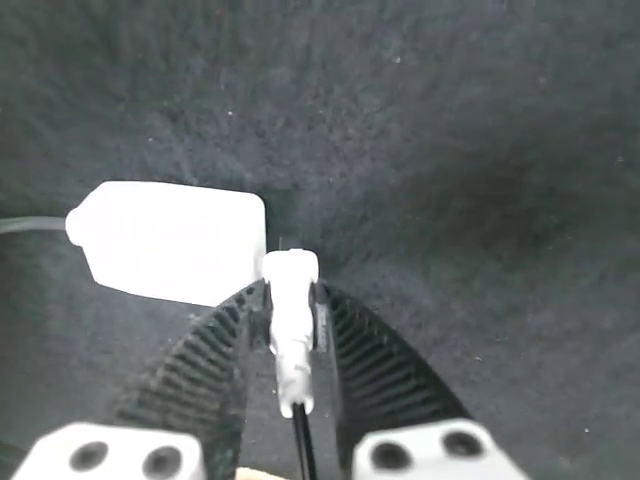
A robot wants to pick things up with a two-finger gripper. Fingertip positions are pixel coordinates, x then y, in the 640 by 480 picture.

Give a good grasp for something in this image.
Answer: [[47, 213], [291, 264]]

